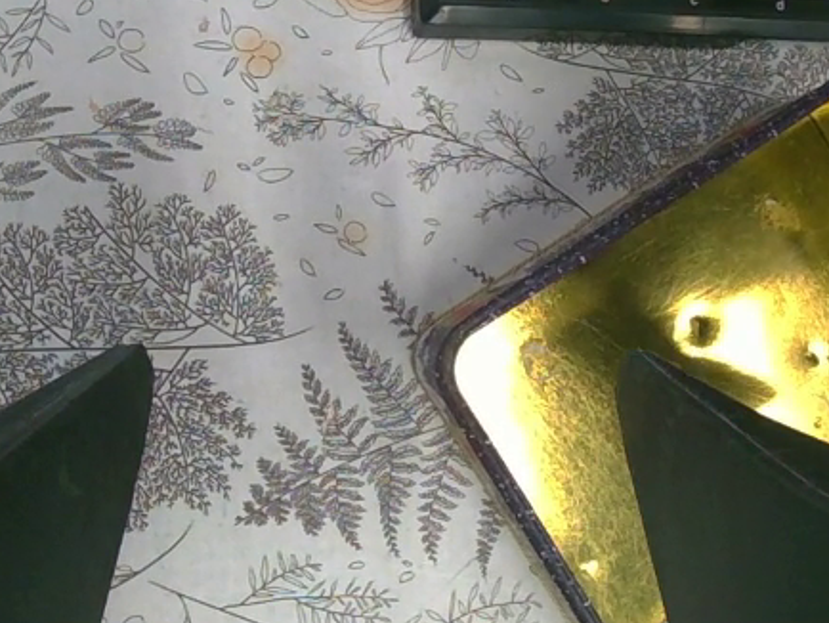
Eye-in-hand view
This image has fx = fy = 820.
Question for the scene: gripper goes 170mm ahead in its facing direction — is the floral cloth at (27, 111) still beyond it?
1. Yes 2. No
2.
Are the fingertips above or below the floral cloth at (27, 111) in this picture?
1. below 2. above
1.
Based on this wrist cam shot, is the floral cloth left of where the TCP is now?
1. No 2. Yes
2.
